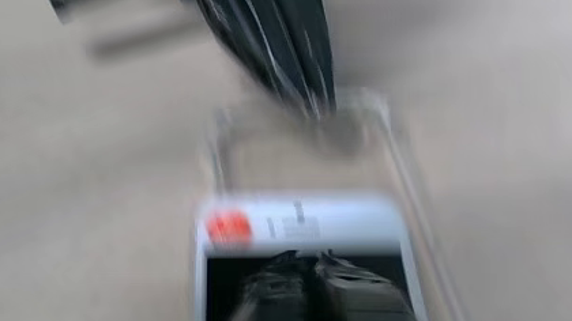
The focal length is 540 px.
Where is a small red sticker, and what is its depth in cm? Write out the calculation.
Location: (228, 226)
Edges: (206, 227), (249, 227)
Size in pixels = 249 - 206 = 43 px
True size: about 1.2 cm
Distance = focal length * true size / size in pixels = 540 * 1.2 / 43 = 15.1 cm
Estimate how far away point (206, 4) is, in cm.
15.7
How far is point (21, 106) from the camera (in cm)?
17.6
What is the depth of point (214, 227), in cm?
14.7
